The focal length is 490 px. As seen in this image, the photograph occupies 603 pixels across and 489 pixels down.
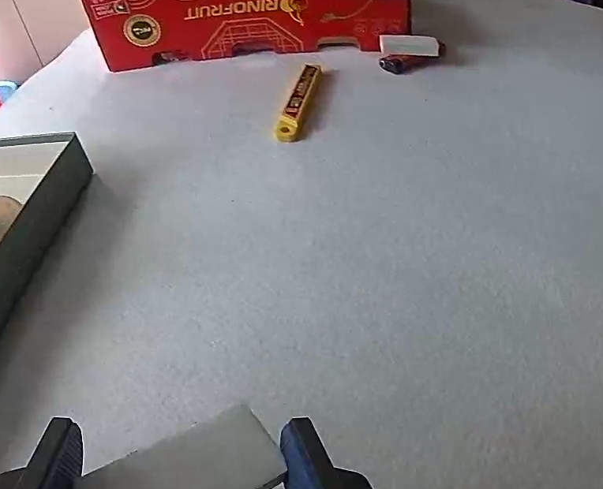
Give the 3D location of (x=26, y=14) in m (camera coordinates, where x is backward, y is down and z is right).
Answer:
(-1.271, -0.787, -0.830)

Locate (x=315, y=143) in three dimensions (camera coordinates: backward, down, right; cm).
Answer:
(-32.3, -6.8, 1.1)

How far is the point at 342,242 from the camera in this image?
0.855 feet

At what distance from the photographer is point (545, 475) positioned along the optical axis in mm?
172

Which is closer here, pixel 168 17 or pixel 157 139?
pixel 157 139

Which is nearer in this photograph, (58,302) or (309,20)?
(58,302)

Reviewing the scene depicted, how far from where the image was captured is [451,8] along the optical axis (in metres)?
0.489

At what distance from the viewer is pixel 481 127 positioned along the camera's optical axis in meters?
0.331

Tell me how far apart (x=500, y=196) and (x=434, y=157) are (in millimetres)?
51

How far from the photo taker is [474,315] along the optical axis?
22.6 centimetres

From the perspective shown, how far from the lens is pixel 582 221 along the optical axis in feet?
0.878

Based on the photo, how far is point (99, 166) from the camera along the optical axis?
0.322 m

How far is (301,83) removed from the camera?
362mm

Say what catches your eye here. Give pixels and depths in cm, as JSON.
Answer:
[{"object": "yellow utility knife", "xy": [299, 101], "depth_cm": 34.4}, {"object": "small red lighter", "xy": [402, 63], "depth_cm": 38.2}]

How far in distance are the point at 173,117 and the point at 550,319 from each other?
29.2 centimetres

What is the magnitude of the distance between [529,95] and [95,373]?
1.245ft

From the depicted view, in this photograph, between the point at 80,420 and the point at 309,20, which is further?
the point at 309,20

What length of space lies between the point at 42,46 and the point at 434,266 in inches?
62.76
